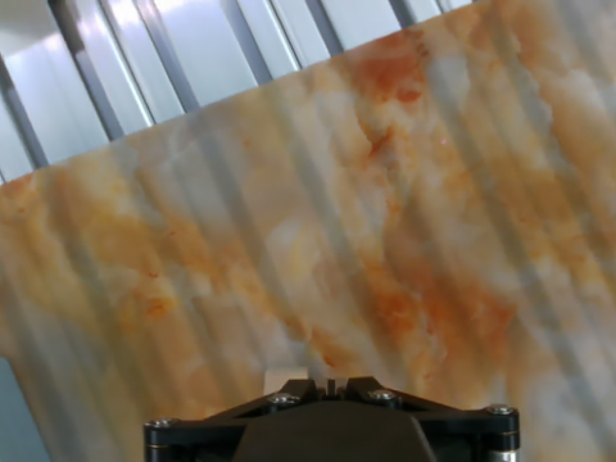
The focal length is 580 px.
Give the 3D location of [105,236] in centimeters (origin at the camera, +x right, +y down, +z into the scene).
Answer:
(-10.1, 0.3, 29.5)

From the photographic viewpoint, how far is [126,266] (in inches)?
11.58

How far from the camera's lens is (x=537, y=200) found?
0.295 m

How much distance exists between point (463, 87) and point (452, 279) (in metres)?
0.099

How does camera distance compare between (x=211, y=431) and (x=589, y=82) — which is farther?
(x=589, y=82)

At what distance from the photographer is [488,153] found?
29.7 centimetres

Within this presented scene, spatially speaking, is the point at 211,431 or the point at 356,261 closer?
the point at 211,431

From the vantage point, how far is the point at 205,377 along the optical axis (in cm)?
29.0

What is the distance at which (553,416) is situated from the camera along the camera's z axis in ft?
0.942

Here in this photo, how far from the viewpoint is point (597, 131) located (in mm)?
297

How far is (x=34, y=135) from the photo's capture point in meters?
0.301

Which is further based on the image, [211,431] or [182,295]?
[182,295]

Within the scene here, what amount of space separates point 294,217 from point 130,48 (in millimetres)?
121

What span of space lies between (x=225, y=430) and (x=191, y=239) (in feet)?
0.599

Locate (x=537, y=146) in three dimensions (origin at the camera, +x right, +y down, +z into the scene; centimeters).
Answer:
(11.9, -4.4, 29.7)

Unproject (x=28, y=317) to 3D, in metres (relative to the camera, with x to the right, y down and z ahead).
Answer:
(-0.137, 0.043, 0.293)

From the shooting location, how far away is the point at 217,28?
0.304m

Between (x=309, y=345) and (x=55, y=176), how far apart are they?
0.153 meters

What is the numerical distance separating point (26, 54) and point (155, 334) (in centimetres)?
15.7

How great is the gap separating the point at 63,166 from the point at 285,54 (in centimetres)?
12.5

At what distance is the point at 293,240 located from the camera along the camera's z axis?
0.294 metres
